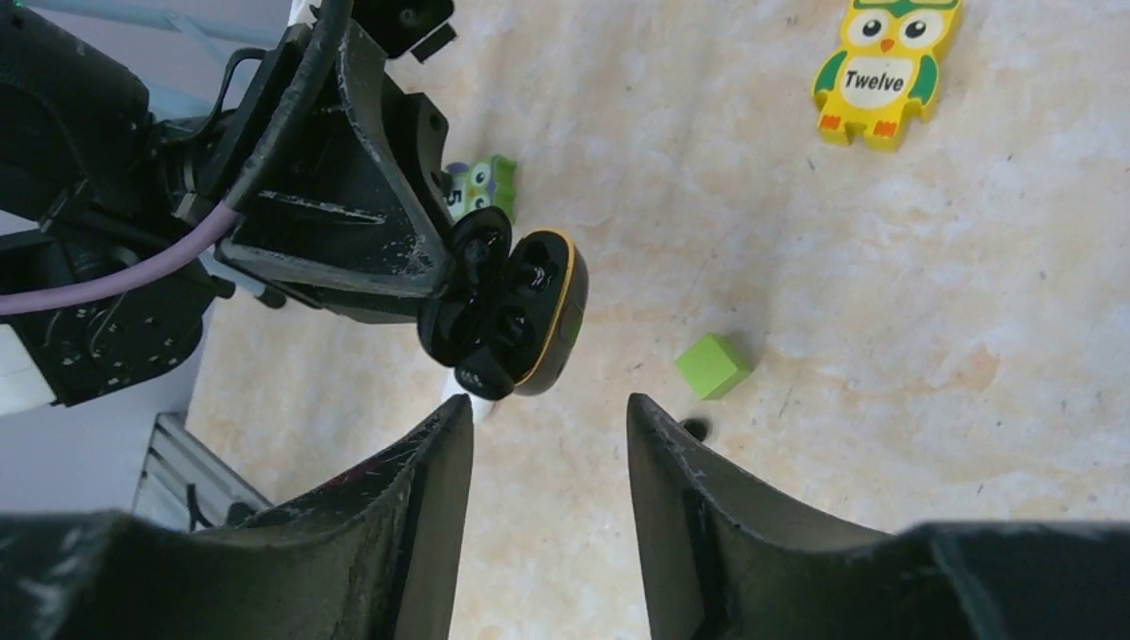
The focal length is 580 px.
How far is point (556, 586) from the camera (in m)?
0.354
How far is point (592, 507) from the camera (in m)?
0.347
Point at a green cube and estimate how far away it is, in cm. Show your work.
Location: (712, 366)
Endpoints: (691, 385), (734, 348)
Span in pixels = √((734 - 691)² + (385 - 348)²) = 57 px
Physical span ≈ 2.9 cm
Depth = focal length · physical span / span in pixels = 580 · 2.9 / 57 = 29.5 cm
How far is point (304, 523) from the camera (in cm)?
6.8
